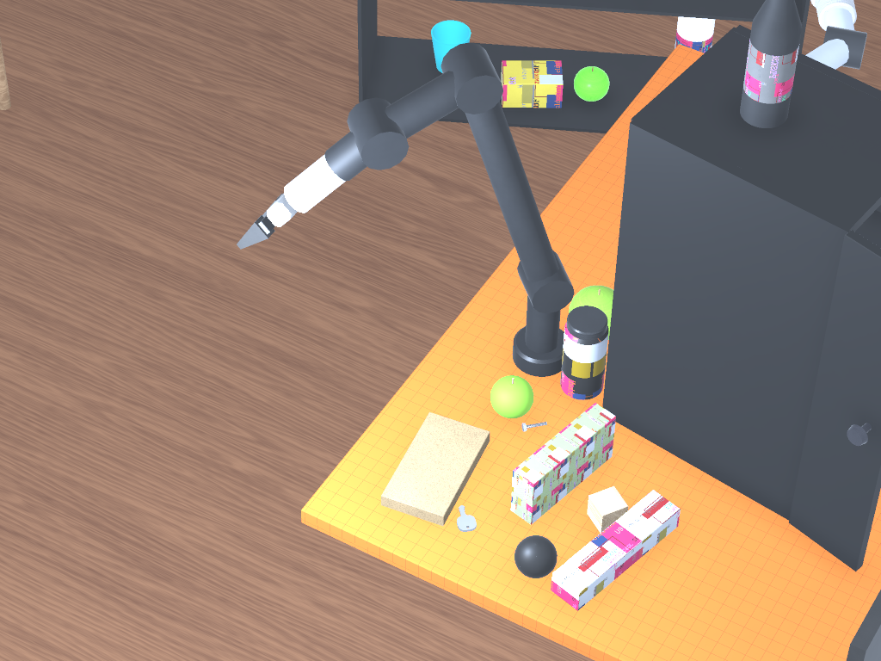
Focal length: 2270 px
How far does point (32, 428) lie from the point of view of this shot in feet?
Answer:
From the viewpoint of this photo, point (32, 428) is 13.5 feet away.
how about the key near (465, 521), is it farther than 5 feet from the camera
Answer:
Yes
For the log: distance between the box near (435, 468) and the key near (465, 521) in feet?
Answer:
Measured in 3D, the distance from the box near (435, 468) to the key near (465, 521) is 0.3 feet.
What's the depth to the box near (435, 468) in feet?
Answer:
Looking through the camera, the box near (435, 468) is about 10.2 feet away.
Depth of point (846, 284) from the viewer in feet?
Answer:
Measured from the camera, point (846, 284) is 9.0 feet away.
